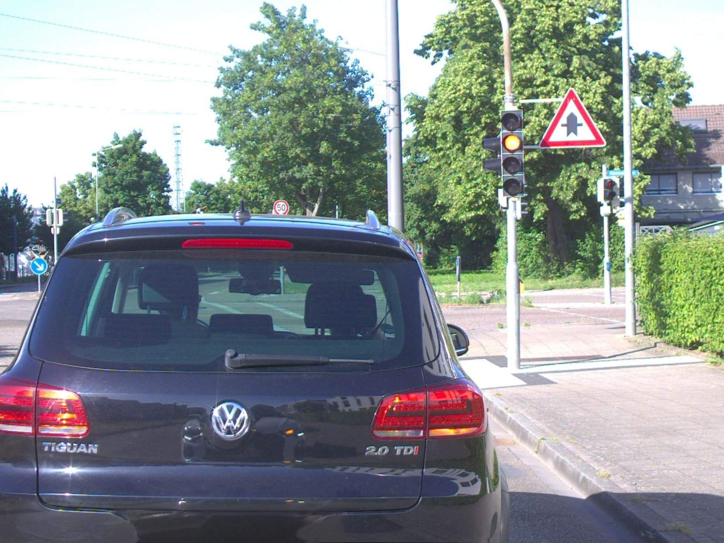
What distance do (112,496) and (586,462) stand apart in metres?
6.65

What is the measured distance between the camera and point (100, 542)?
472 cm

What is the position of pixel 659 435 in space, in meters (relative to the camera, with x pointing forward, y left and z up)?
(12.20, -2.33, -1.28)

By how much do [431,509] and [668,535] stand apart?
367 centimetres

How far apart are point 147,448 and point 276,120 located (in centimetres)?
6361

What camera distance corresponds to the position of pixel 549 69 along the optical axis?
160 ft

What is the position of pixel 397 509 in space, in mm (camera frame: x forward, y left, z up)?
(4618, -104, -705)

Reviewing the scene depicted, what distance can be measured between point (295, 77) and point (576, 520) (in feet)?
193

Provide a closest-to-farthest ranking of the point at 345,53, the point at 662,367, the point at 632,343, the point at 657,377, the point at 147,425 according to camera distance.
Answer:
the point at 147,425, the point at 657,377, the point at 662,367, the point at 632,343, the point at 345,53

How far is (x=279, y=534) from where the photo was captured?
15.3 feet

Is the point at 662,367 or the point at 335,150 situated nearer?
the point at 662,367

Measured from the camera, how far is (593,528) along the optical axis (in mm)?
8930

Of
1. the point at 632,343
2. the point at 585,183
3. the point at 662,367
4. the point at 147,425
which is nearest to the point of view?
the point at 147,425

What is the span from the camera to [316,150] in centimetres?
6711

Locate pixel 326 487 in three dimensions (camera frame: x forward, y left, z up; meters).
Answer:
(4.64, 0.11, -0.64)

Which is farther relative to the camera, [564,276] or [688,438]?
[564,276]

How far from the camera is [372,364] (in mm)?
4656

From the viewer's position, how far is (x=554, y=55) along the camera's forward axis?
49902mm

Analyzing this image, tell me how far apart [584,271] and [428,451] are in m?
47.9

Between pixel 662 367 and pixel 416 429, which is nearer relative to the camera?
pixel 416 429

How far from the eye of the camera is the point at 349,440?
4.69 meters

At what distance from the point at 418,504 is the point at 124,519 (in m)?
0.88

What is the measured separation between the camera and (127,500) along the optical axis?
4638mm
